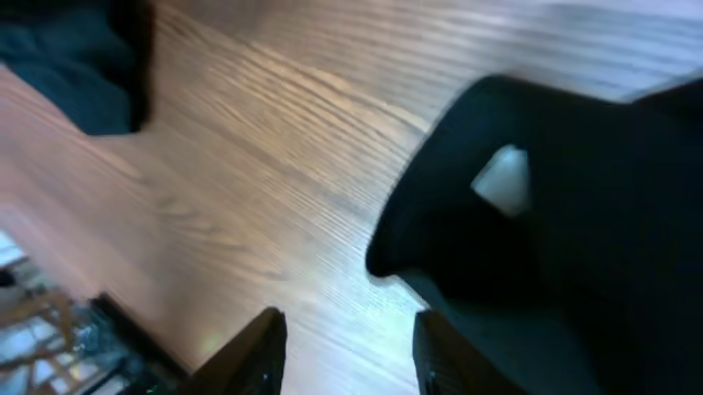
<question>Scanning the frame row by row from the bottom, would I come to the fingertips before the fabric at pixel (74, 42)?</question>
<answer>Yes.</answer>
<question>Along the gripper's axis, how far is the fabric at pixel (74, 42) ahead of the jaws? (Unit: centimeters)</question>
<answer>About 25.4 cm, forward only.</answer>
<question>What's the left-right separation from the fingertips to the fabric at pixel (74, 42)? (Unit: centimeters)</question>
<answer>Probably 23.5 cm left.</answer>
